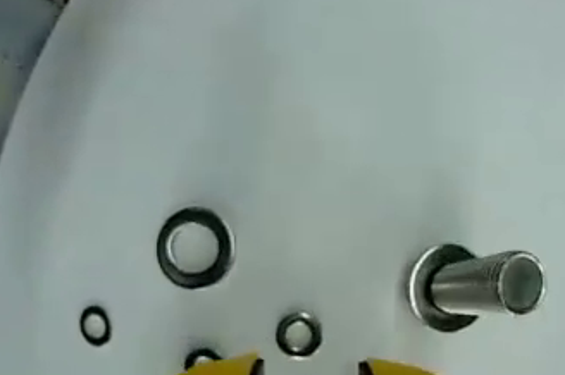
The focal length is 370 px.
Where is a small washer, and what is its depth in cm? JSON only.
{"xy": [302, 322], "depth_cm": 14.3}
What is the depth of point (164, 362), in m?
0.14
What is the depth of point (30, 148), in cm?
16.6
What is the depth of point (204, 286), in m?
0.15
